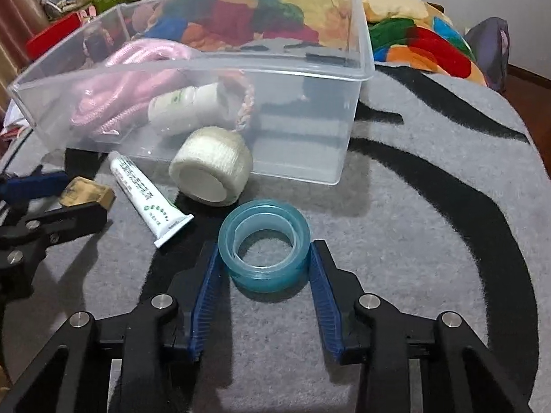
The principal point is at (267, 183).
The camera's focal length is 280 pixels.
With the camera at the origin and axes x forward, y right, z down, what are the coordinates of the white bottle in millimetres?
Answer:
(131, -36, -35)
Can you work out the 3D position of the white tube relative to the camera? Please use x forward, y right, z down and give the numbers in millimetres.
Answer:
(145, -64, 9)
